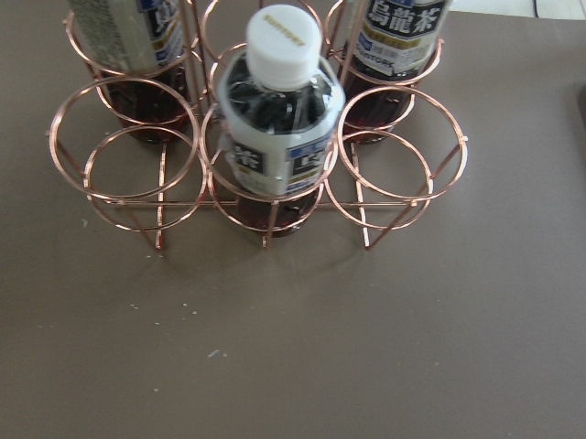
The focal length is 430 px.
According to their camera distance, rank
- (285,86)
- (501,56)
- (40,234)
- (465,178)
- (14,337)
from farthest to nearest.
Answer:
(501,56) → (465,178) → (40,234) → (14,337) → (285,86)

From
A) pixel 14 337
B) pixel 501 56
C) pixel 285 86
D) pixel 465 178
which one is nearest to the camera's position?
pixel 285 86

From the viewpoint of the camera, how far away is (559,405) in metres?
0.346

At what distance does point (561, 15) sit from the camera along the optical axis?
0.649 m

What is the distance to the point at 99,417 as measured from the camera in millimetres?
308

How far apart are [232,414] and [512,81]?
432 millimetres

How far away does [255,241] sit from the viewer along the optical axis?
366mm

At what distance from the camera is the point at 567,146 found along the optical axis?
1.437 feet

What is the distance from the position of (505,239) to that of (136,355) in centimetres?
33.4

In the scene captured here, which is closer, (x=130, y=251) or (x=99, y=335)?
(x=99, y=335)

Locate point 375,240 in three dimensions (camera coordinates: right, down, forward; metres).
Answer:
(0.073, 0.017, 0.375)

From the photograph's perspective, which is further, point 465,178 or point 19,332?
point 465,178

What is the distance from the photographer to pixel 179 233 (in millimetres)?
360

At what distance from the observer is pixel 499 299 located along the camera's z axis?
1.222 ft

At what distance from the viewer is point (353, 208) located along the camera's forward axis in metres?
0.386

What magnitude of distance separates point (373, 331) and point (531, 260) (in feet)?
0.545

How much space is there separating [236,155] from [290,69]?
0.067 metres

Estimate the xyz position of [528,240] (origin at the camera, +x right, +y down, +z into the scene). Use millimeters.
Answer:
(218, 18, 395)

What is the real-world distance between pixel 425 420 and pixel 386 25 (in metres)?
0.291

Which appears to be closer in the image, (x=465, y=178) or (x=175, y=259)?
(x=175, y=259)

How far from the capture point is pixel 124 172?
14.71 inches

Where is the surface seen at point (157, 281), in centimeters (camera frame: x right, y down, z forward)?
(-11.0, 4.8, 34.5)

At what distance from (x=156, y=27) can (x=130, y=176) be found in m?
0.153
